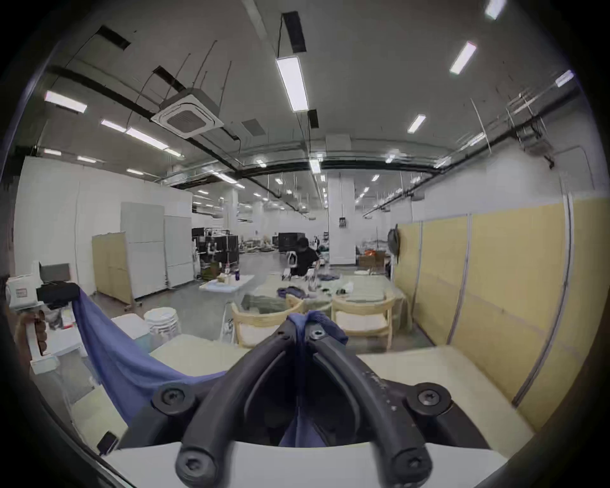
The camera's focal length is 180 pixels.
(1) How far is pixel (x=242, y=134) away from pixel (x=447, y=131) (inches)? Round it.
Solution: That's roughly 322 in.
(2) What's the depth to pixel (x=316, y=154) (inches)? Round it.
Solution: Roughly 253 in from the viewpoint.
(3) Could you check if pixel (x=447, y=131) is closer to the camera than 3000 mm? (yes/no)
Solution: no
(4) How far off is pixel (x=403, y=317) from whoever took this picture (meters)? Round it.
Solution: About 1.84 m.
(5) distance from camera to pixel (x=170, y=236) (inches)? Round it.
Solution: I'd estimate 142 in.
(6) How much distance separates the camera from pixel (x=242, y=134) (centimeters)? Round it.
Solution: 600 cm or so.
